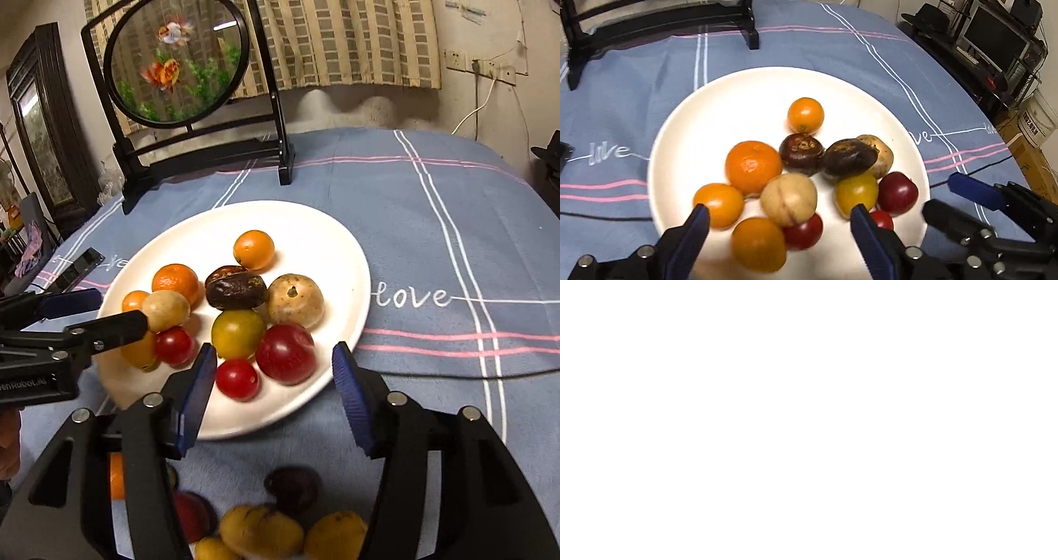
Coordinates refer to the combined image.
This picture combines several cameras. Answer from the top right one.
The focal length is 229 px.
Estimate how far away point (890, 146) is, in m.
0.230
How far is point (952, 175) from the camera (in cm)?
15.0
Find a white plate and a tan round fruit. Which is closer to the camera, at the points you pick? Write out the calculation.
White plate: pixel (713, 104), depth ≈ 23.2 cm
Tan round fruit: pixel (788, 199), depth ≈ 13.9 cm
Comparison: 13.9 < 23.2
Answer: tan round fruit
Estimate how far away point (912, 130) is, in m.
0.269
